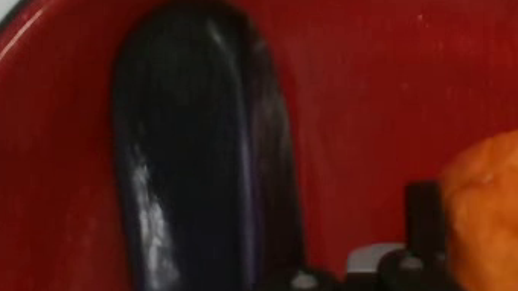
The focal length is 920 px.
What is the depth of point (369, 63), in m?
0.254
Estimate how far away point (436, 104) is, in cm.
25.0
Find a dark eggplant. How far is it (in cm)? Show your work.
Location: (204, 163)
Edges: (120, 206), (295, 181)
Apparent size = √((295 - 120)² + (206 - 181)²) = 177 px
Real size ≈ 4.2 cm
Depth = focal length × real size / apparent size = 920 × 4.2 / 177 = 21.8 cm
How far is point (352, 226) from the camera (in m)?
0.246
